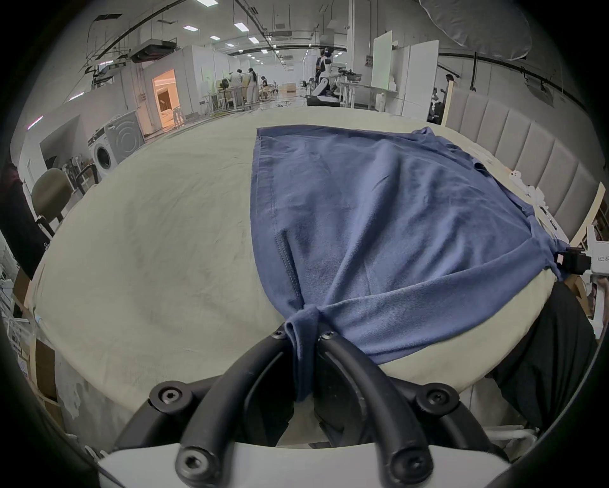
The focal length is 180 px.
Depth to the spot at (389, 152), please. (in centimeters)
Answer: approx. 25.4cm
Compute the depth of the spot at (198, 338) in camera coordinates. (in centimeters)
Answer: approx. 9.5cm
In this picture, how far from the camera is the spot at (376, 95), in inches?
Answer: approx. 126.6in
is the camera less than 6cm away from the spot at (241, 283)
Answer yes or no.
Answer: no
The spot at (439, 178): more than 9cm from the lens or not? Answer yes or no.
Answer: yes
